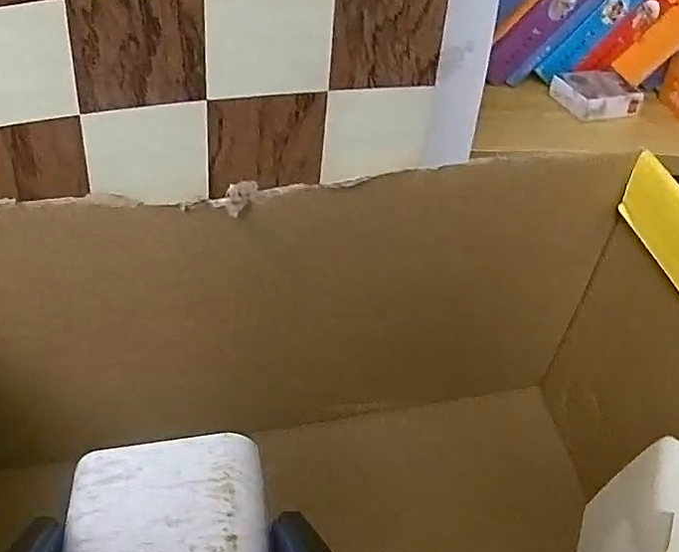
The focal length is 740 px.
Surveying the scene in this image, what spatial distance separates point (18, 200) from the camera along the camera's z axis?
176mm

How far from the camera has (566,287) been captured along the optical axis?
0.260 metres

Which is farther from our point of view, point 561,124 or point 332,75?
point 561,124

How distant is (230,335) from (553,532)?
0.463 ft

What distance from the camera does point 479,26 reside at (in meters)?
0.292

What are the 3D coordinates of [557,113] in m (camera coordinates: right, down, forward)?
(0.128, -0.093, 0.409)

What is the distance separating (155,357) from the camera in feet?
0.721

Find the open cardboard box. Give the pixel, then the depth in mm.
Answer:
(233, 312), 217 mm

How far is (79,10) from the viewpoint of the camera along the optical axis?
5.89 inches

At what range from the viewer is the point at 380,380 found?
0.868 ft

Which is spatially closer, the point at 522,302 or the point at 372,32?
the point at 372,32

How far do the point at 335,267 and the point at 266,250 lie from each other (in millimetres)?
23

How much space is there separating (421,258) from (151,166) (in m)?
0.087

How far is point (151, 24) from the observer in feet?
0.518

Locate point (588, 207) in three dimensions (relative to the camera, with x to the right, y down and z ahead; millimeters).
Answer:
(82, -23, 234)

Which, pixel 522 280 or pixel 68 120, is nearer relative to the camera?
pixel 68 120

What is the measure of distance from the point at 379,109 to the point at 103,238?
0.079m

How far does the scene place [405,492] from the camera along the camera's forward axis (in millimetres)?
260
